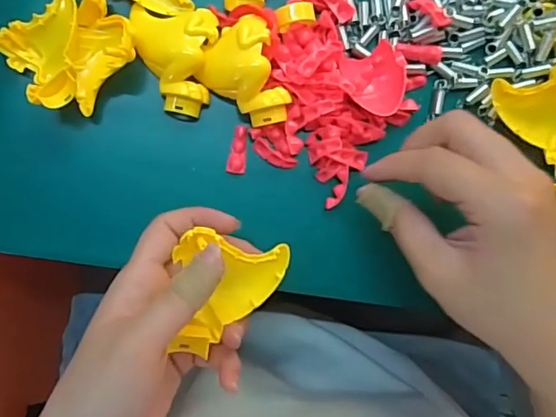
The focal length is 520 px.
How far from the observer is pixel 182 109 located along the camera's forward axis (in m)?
0.313

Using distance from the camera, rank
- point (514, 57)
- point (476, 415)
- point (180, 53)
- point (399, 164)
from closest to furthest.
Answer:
point (399, 164), point (180, 53), point (514, 57), point (476, 415)

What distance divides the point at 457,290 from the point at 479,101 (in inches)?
5.20

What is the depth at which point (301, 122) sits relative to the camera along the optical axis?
1.060 ft

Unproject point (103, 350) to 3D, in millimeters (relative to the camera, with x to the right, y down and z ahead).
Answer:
(-79, 63, 232)

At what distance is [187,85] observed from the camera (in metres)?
0.308

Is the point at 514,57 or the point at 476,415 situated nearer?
the point at 514,57

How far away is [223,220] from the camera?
288 millimetres

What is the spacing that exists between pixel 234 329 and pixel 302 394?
124mm

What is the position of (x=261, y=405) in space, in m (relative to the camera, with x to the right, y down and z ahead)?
(-0.012, 0.123, 0.343)

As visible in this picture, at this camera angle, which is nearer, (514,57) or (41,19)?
(41,19)

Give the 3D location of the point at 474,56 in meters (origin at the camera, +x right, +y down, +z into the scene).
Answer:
(0.123, -0.098, 0.338)

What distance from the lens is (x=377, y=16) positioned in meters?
0.329

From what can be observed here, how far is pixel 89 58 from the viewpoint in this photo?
12.39 inches

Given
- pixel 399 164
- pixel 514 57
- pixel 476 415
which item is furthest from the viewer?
pixel 476 415

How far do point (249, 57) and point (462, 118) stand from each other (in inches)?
4.78

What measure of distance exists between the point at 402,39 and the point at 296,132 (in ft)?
0.295

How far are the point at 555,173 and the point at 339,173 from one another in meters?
0.132

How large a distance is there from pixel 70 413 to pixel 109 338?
3.7cm

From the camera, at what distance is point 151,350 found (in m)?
0.242

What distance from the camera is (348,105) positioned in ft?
1.071

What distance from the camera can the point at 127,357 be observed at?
0.774 feet
